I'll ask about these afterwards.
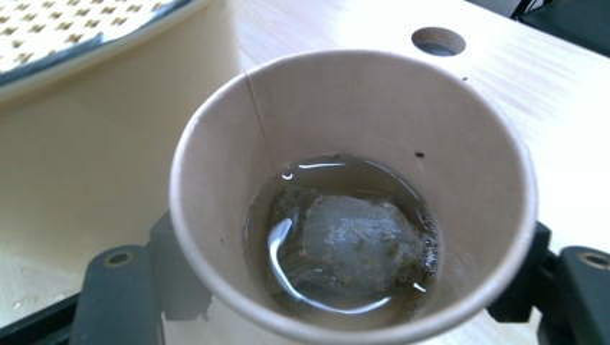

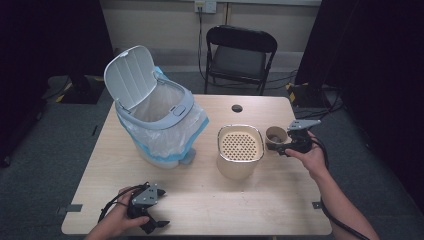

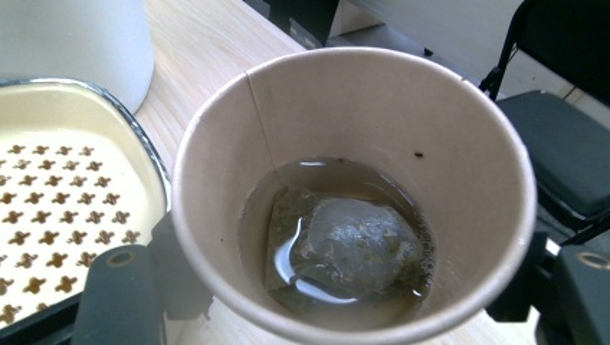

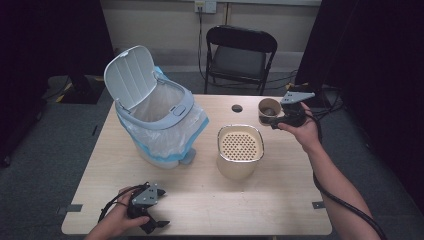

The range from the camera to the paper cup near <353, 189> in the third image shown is 13.2 cm.
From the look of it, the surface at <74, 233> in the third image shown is 13.9 cm from the camera.
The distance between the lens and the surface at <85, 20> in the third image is 23.8 cm.
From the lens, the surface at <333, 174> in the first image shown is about 13.1 cm away.
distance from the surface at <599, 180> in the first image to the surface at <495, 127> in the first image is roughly 19.0 cm
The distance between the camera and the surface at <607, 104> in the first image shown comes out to 23.7 cm.
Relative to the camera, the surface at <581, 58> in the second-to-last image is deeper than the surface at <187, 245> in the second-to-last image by 56.9 cm.
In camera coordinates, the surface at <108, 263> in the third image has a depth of 6.3 cm.
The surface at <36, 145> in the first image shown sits 8.1 cm from the camera.
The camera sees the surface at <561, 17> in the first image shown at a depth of 71.4 cm.
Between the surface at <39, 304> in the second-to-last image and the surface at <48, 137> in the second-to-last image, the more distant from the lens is the surface at <48, 137> in the second-to-last image.
